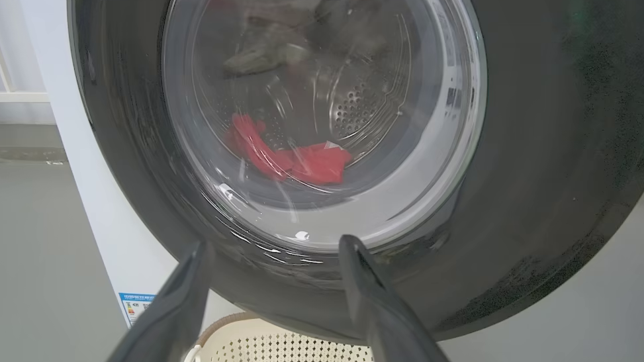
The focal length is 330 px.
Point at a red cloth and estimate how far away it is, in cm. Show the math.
Pixel: (311, 164)
Edge pixels: (227, 136), (342, 174)
Apparent size = sqrt((342 - 227)^2 + (174 - 136)^2) = 121 px
Real size ≈ 17.2 cm
Distance = focal length * real size / apparent size = 330 * 17.2 / 121 = 46.9 cm
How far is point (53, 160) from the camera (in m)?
1.158
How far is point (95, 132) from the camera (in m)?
0.356
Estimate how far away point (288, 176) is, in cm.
47.9
